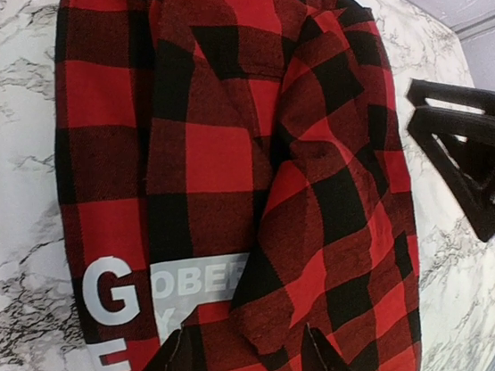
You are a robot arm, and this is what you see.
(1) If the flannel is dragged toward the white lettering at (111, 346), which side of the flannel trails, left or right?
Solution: right
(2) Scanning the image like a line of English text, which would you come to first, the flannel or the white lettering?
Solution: the white lettering
